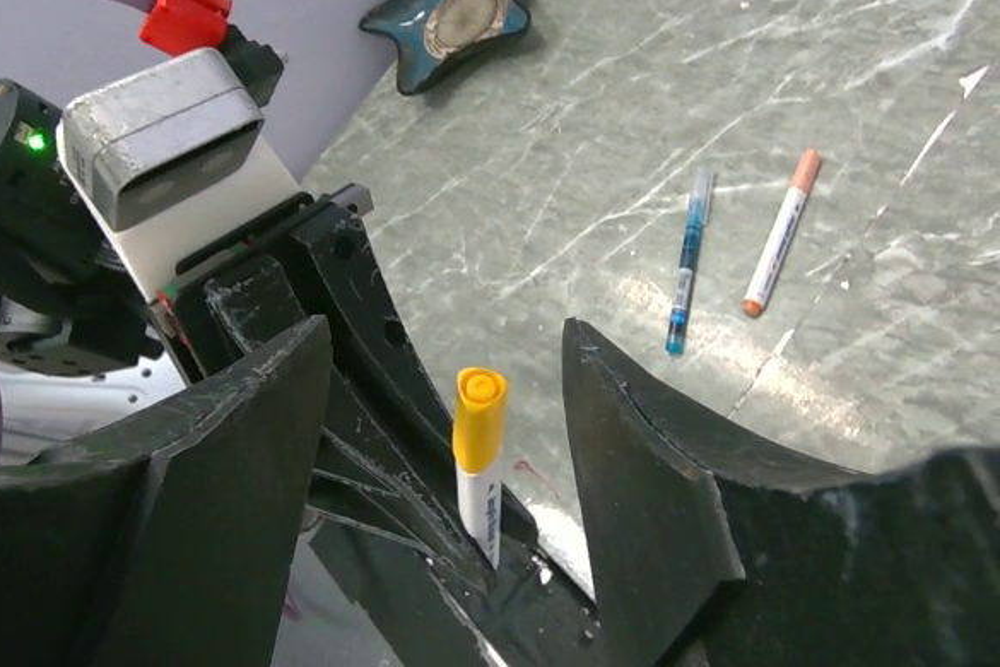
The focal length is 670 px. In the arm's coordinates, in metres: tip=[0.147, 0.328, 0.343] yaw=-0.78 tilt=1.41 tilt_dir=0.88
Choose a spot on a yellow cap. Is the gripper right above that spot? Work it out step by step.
Yellow cap: at (481, 389)
Where the gripper would land: (481, 360)
Offset right in the picture ≈ 0.001 m
Offset up in the picture ≈ -0.008 m
Picture right, in the arm's axes = (cos(yaw), sin(yaw)) = (cos(-0.78), sin(-0.78)) = (0.711, -0.703)
Picture up, in the arm's axes = (-sin(yaw), cos(yaw)) = (0.703, 0.711)
Move = offset right × picture right + offset up × picture up = 0.001 × (0.711, -0.703) + (-0.008) × (0.703, 0.711) = (-0.005, -0.006) m
Goal = tip + move = (0.147, 0.328) + (-0.005, -0.006) = (0.142, 0.322) m
Length of the move = √((-0.005)² + (-0.006)²) = 0.008 m
Lined up (within 0.02 m)? 0.008 < 0.02, so yes
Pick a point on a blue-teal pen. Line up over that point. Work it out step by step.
Blue-teal pen: at (705, 180)
Where the gripper would land: (481, 360)
Offset right in the picture ≈ 0.018 m
Offset up in the picture ≈ 0.235 m
Picture right, in the arm's axes = (cos(yaw), sin(yaw)) = (cos(-0.78), sin(-0.78)) = (0.711, -0.703)
Picture up, in the arm's axes = (-sin(yaw), cos(yaw)) = (0.703, 0.711)
Move = offset right × picture right + offset up × picture up = 0.018 × (0.711, -0.703) + 0.235 × (0.703, 0.711) = (0.178, 0.154) m
Goal = tip + move = (0.147, 0.328) + (0.178, 0.154) = (0.325, 0.482) m
Length of the move = √(0.178² + 0.154²) = 0.235 m
Lined up before moving (within 0.02 m)? 0.235 ≥ 0.02, so no
